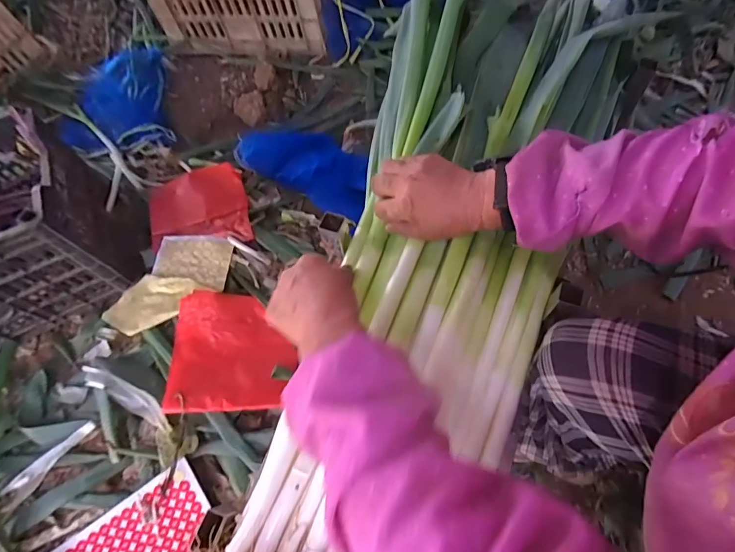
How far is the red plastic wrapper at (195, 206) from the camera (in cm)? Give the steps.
Edge pixels: (149, 210), (248, 201)
Physical span ≈ 23.6 cm
Span in pixels = √((248 − 149)² + (210 − 201)²) = 99 px
Focal length ≈ 390 px
Distance = focal length × physical span / span in pixels = 390 × 23.6 / 99 = 93.0 cm
